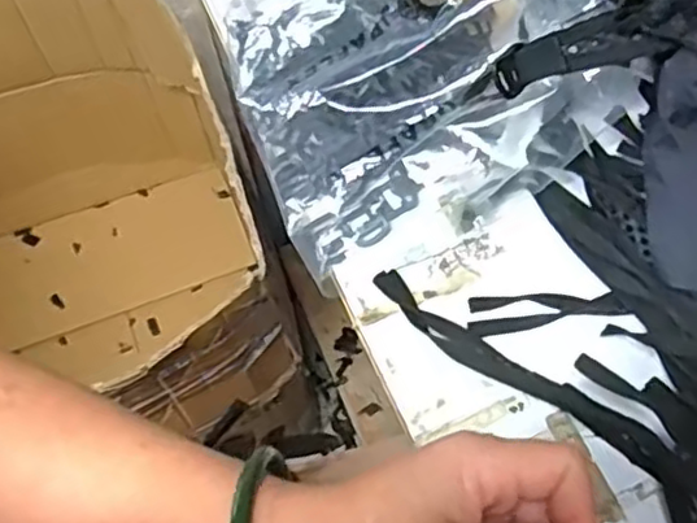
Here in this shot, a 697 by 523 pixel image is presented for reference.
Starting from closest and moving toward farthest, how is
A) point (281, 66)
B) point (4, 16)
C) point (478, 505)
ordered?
point (478, 505) → point (281, 66) → point (4, 16)

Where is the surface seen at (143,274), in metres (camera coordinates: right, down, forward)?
(-0.336, 0.020, 1.353)

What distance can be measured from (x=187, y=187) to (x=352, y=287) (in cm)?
96.9

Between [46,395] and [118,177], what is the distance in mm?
1105

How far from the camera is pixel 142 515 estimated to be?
1.029 ft

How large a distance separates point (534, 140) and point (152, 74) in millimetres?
819

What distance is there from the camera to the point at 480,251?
53.1 centimetres

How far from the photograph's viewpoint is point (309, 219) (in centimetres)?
54.8

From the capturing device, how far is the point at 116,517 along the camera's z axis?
0.316 meters

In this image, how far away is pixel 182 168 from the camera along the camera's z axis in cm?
141.4

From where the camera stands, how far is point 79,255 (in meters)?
1.405

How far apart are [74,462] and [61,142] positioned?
107.2cm

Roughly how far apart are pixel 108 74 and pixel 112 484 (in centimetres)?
99.0

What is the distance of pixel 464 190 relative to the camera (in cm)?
53.4

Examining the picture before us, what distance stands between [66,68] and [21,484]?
0.971 meters

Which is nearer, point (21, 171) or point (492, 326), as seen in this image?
point (492, 326)

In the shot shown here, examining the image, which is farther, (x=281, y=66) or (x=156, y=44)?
(x=156, y=44)

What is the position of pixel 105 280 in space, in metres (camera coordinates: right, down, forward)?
(-0.399, 0.030, 1.362)

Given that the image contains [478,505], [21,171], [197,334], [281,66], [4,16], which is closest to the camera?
[478,505]

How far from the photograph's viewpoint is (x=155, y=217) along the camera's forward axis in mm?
1422

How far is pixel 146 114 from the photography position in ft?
4.235

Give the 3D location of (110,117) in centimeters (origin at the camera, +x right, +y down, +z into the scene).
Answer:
(-37.3, -22.9, 128.3)

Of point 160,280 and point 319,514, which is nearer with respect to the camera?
point 319,514
